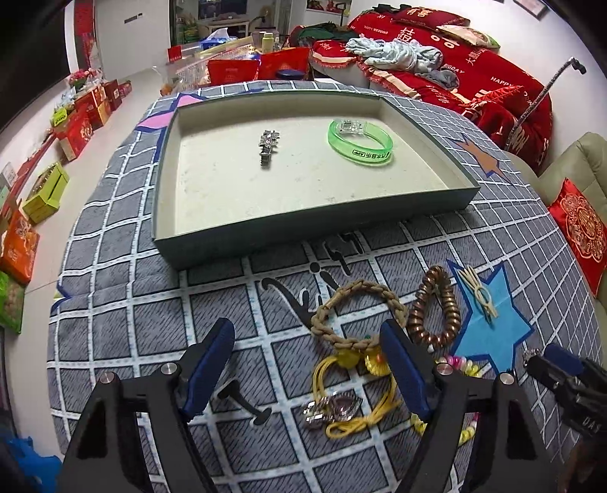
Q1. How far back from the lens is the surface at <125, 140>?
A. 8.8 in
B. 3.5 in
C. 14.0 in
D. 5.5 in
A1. A

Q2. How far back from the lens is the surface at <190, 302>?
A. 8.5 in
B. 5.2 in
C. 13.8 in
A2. B

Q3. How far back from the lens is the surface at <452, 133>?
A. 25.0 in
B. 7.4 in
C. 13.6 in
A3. C

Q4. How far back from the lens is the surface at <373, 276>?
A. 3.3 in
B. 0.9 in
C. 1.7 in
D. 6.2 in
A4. D

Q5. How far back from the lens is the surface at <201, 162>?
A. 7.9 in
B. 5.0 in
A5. A

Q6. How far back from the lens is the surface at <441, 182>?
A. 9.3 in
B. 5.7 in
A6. A

